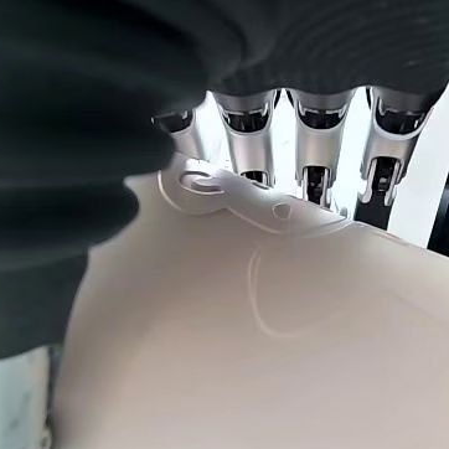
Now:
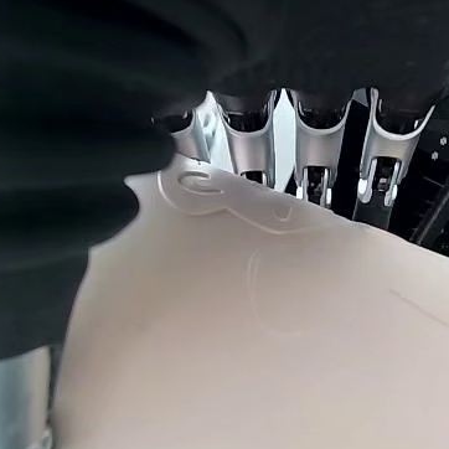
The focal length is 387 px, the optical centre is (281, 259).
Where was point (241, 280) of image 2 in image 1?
moved
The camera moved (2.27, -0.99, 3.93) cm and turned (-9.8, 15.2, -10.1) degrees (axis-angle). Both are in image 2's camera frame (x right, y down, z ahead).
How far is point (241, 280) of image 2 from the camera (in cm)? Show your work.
In image 1: it moved, so can't triangulate
Estimated depth ≈ 9.3 cm
